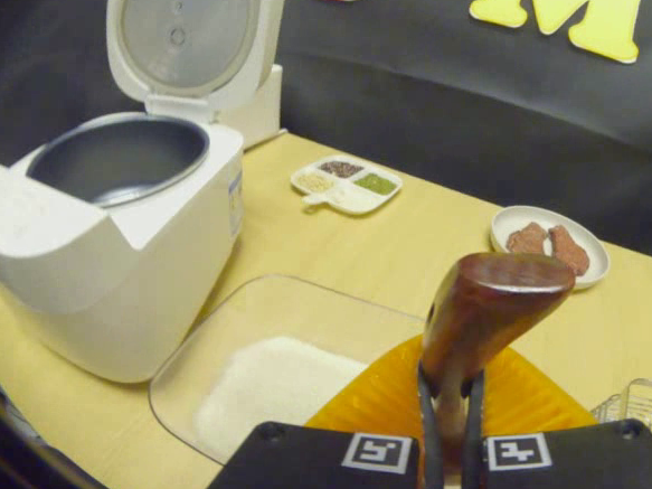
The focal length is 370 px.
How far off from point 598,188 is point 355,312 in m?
0.56

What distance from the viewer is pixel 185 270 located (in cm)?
27.7

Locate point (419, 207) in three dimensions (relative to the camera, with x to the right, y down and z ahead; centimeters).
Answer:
(14.5, -6.5, 54.4)

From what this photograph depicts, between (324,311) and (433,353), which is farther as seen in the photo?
(324,311)

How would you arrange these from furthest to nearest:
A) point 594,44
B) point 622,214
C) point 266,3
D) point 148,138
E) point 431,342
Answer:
point 622,214, point 594,44, point 148,138, point 266,3, point 431,342

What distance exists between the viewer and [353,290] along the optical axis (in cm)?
38.9

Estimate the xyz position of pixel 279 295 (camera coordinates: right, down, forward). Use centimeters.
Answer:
(-5.1, 6.1, 37.6)

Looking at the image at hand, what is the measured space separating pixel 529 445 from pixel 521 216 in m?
0.54

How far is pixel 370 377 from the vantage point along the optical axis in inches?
4.64

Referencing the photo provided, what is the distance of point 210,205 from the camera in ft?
0.97

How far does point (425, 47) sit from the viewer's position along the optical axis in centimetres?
57.9

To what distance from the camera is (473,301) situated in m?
0.08

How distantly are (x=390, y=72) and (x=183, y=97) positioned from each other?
0.45 metres

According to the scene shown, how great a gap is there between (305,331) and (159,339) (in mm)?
142

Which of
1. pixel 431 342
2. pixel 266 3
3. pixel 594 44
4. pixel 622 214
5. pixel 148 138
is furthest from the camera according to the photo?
pixel 622 214

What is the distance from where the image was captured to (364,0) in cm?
57.7

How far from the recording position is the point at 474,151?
63.4 centimetres

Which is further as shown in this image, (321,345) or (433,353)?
(321,345)

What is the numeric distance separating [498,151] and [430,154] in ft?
0.46

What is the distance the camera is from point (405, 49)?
23.54 inches

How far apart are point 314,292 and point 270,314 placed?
59 mm

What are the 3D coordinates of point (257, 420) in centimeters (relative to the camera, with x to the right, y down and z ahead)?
(-6.6, 15.6, 25.3)
